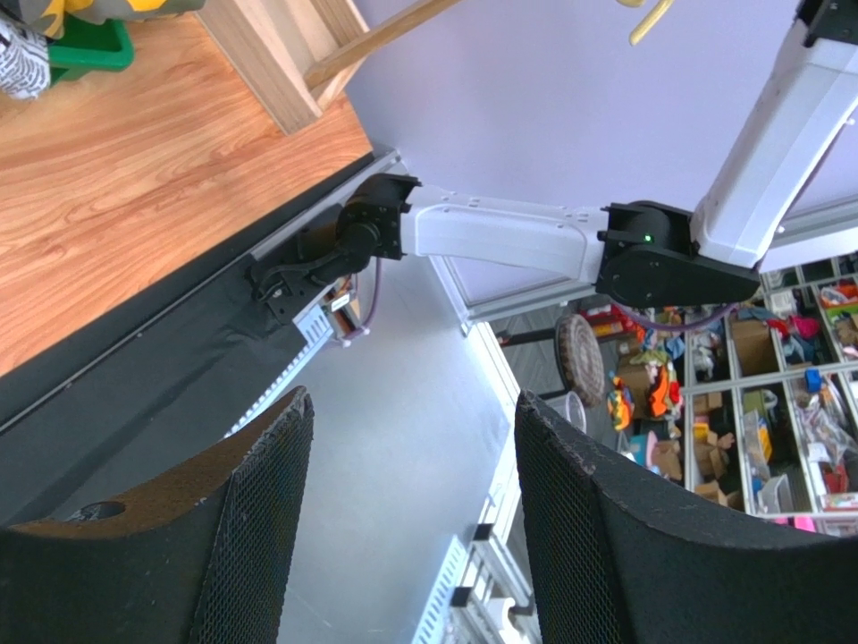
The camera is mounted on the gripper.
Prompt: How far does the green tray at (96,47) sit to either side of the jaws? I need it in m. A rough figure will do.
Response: left: 0.25 m

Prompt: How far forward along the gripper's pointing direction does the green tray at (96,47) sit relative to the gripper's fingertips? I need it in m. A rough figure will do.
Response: 0.36 m

